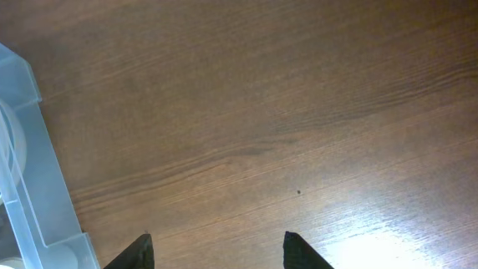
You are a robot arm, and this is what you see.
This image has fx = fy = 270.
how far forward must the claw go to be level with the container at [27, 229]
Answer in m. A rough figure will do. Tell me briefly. 0.13 m or so.
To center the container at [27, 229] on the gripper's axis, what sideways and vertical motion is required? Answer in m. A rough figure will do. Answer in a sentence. It's 0.18 m to the left and 0.11 m down.
